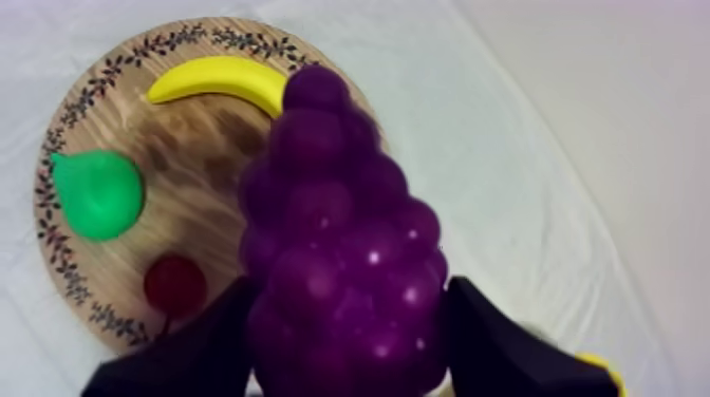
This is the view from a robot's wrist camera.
Taking pixel (216, 41) as the reference, how far behind it is pixel (698, 301) in depth?
Options: 116 millimeters | 75 millimeters | 181 millimeters
116 millimeters
How far back from the lens is pixel (29, 275)?
Options: 235 millimeters | 329 millimeters
235 millimeters
Please tell me the depth of pixel (643, 275) as seen from the camera.
Options: 214 millimeters | 414 millimeters
414 millimeters
Compare the depth of pixel (424, 84) and the board seen at (211, 38); which is closer to the camera?
Options: the board seen at (211, 38) | pixel (424, 84)
the board seen at (211, 38)
Any idea how far the board seen at (211, 38) is from pixel (615, 335)?
Options: 266 millimeters | 942 millimeters | 501 millimeters
501 millimeters
Quick check: how far is pixel (216, 41) from pixel (643, 275)?
Options: 269 millimeters | 519 millimeters
519 millimeters
Range to pixel (506, 76)?
Options: 622 millimeters | 239 millimeters | 1003 millimeters | 385 millimeters
385 millimeters
